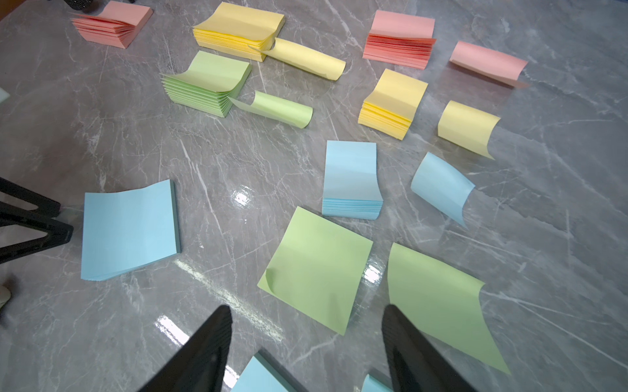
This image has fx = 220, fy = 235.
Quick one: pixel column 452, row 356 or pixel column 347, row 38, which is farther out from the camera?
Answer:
pixel column 347, row 38
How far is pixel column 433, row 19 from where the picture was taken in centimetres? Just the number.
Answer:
28.6
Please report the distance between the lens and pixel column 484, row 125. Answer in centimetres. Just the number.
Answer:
23.4
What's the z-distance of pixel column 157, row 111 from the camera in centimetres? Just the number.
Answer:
27.9
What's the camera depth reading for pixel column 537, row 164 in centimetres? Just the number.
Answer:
22.0
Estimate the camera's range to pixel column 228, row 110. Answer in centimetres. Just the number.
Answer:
27.1
